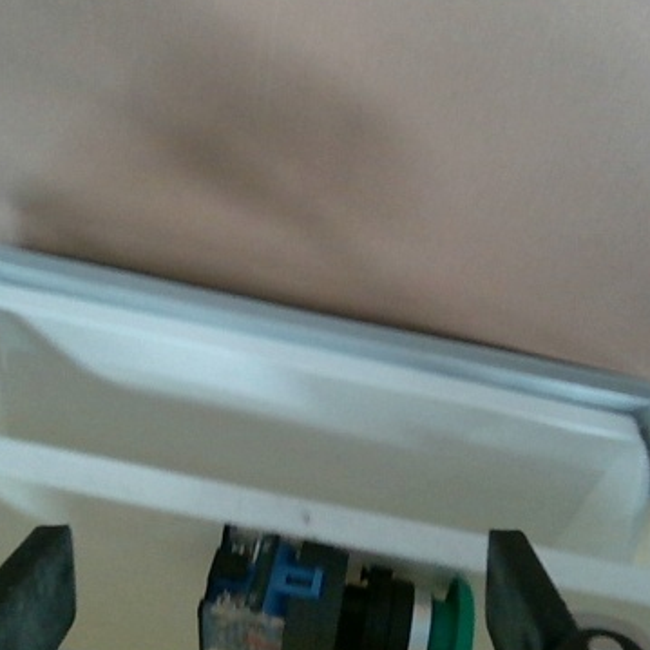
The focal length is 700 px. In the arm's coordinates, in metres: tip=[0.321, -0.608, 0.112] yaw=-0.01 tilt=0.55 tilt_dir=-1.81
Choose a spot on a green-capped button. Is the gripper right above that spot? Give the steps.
Green-capped button: pixel (337, 625)
Where the gripper would land: (337, 282)
Offset right in the picture ≈ 0.012 m
Offset up in the picture ≈ -0.044 m
Picture right, in the arm's axes = (cos(yaw), sin(yaw)) = (cos(-0.01), sin(-0.01)) = (1.000, -0.010)
Picture up, in the arm's axes = (-sin(yaw), cos(yaw)) = (0.010, 1.000)
Move = offset right × picture right + offset up × picture up = 0.012 × (1.000, -0.010) + (-0.044) × (0.010, 1.000) = (0.012, -0.044) m
Target = tip + move = (0.321, -0.608) + (0.012, -0.044) = (0.333, -0.652) m
Length of the move = √(0.012² + (-0.044)²) = 0.046 m
Lined up (within 0.02 m)? 0.046 ≥ 0.02, so no
